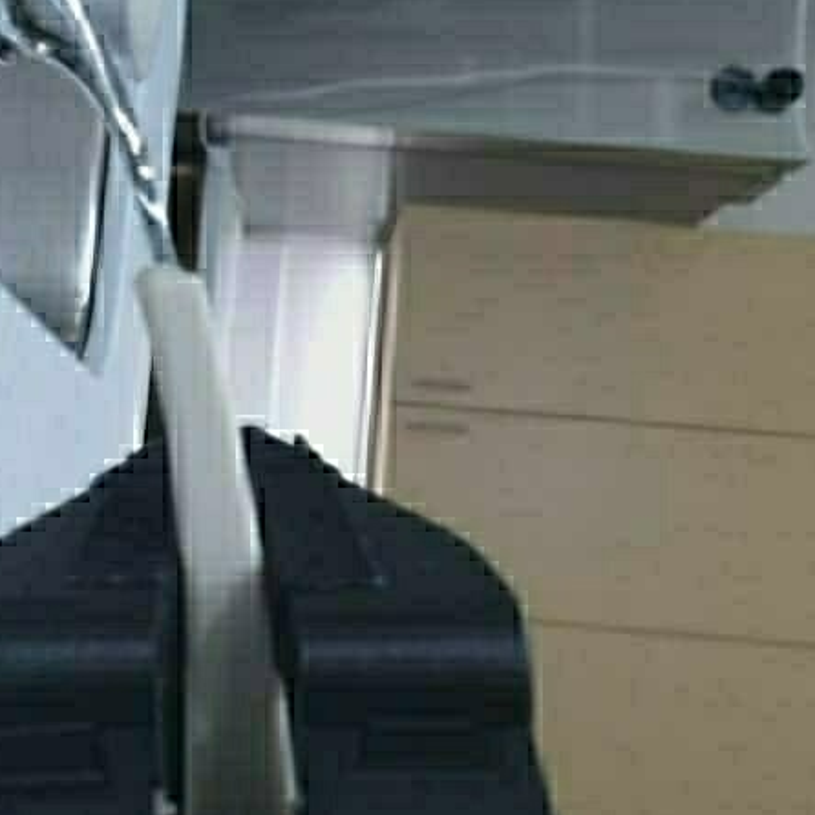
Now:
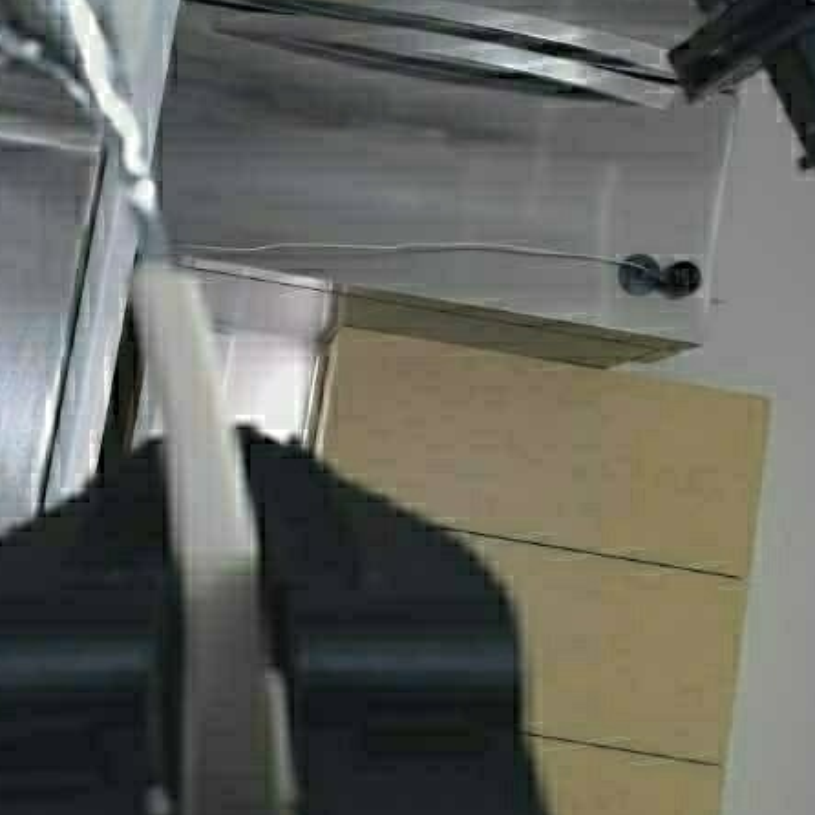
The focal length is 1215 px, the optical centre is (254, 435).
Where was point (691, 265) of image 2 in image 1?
[790, 73]
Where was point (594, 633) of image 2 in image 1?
[705, 516]
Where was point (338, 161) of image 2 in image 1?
[392, 0]
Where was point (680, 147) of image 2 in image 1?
out of view
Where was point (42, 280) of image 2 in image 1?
out of view
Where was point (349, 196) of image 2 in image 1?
[406, 37]
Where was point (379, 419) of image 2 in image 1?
[451, 304]
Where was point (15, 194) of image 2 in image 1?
out of view
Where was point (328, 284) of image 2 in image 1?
[388, 135]
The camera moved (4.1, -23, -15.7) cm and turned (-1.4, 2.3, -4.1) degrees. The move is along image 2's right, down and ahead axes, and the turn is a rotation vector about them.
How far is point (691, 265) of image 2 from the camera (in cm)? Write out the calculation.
Match in image 1: (790, 73)
Lens distortion: small
Corrected for the turn = (790, 73) rotated by (1.4, -2.3, 4.1) degrees = (761, 84)
Shift in y = 84 - 265 = -181 px
Pixels from centre = 84 - 435 = -351 px
Depth = (focal length * move down - pixels from centre * move ahead) / shift = (1215 * (-23) - (-351) * (-15.7)) / (-181) = (-27945 - 5510.7) / (-181) = -33455.7 / (-181) = 184.8 cm
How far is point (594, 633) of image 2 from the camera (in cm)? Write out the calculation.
Match in image 1: (705, 516)
Lens distortion: small
Corrected for the turn = (705, 516) rotated by (1.4, -2.3, 4.1) degrees = (644, 515)
Shift in y = 515 - 633 = -118 px
Pixels from centre = 515 - 435 = 80 px
Depth = (focal length * move down - pixels from centre * move ahead) / shift = (1215 * (-23) - 80 * (-15.7)) / (-118) = (-27945 - (-1256)) / (-118) = -26689 / (-118) = 226.2 cm
